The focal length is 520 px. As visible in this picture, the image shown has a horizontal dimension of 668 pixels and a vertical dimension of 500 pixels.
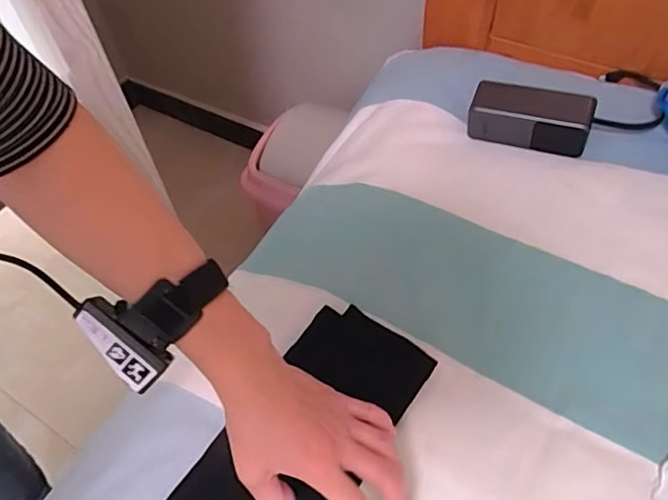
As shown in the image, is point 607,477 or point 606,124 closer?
point 607,477

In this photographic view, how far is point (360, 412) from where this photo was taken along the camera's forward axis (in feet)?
1.276

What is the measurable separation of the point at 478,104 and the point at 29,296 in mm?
1223

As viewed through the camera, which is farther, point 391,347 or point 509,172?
point 509,172

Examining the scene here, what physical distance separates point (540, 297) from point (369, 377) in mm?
178

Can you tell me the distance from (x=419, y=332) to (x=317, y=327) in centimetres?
10.0

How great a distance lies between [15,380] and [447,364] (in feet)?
3.269

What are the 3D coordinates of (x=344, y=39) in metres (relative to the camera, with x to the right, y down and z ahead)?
(0.021, -0.445, 1.105)

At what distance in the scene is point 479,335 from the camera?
493 millimetres

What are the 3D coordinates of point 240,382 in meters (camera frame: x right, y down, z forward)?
(-0.064, 0.090, 0.356)

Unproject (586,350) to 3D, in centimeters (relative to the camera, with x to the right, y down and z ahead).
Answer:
(22.3, 8.8, 46.1)

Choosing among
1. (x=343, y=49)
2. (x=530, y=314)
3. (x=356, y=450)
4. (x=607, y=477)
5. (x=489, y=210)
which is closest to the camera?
(x=356, y=450)

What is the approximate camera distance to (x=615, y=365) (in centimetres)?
45.0

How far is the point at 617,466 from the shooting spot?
1.375 feet

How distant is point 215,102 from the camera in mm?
1466

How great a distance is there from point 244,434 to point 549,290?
309 mm

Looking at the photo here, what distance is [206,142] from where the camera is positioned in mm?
1546

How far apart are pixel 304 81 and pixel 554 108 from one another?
79.1 centimetres

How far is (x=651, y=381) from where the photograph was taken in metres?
0.438

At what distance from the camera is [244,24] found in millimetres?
1280

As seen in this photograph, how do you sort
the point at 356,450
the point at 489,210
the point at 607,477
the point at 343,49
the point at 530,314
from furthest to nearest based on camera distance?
1. the point at 343,49
2. the point at 489,210
3. the point at 530,314
4. the point at 607,477
5. the point at 356,450

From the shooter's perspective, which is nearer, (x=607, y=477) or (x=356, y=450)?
(x=356, y=450)

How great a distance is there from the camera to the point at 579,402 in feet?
1.475
